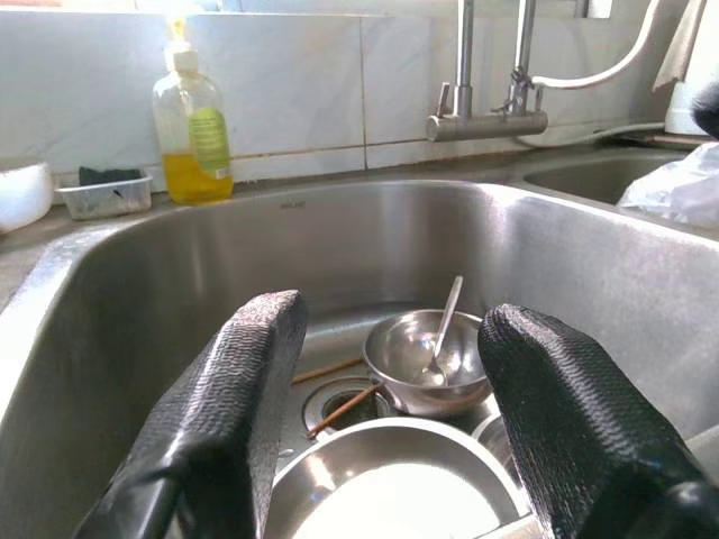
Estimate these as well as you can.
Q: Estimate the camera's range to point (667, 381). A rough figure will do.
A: 15 inches
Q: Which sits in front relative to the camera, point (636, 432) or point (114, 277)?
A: point (636, 432)
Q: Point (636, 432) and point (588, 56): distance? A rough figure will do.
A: 32 inches
